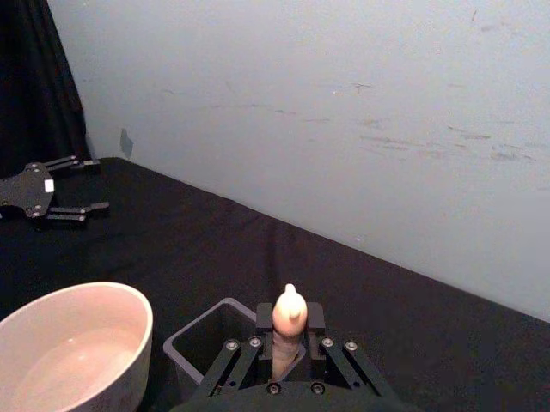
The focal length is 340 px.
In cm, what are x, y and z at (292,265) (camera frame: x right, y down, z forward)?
(2.6, 7.9, 44.8)

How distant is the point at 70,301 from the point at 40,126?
30.73 inches

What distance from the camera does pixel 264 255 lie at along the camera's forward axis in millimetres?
468

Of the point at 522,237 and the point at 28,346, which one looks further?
the point at 522,237

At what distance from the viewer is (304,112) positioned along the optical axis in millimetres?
454

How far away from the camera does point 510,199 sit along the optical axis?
0.334 meters

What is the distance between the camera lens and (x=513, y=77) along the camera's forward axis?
0.297 metres

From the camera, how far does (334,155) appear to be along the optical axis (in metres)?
0.449

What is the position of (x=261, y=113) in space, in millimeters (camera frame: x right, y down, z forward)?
(-17, -138, 503)

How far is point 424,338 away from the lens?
0.340 m

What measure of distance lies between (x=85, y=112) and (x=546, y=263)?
3.331ft

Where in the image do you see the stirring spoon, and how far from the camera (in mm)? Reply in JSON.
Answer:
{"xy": [290, 309], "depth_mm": 145}

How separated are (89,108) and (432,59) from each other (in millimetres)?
848

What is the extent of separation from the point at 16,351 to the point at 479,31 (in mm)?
486

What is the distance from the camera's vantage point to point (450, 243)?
390mm

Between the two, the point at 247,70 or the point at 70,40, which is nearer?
the point at 247,70

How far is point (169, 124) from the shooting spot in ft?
2.203

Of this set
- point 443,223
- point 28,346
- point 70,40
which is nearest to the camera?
point 28,346
